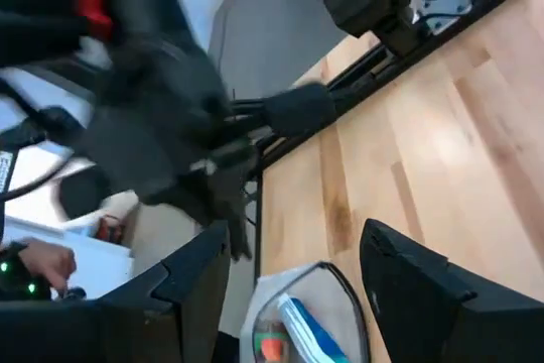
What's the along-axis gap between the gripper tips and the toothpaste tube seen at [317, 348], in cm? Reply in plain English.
In the gripper's forward direction, the gap from the tips to the toothpaste tube seen at [317, 348] measures 20.3 cm.
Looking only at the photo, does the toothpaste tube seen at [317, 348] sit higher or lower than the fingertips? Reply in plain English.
The toothpaste tube seen at [317, 348] is lower in the photo.
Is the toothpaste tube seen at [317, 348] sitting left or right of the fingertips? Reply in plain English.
Measured against the claw, the toothpaste tube seen at [317, 348] lies right.
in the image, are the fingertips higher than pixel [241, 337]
Yes.
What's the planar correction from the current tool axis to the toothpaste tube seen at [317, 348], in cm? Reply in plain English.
The sideways and vertical offset from the gripper's axis to the toothpaste tube seen at [317, 348] is 4.8 cm right and 27.5 cm down.
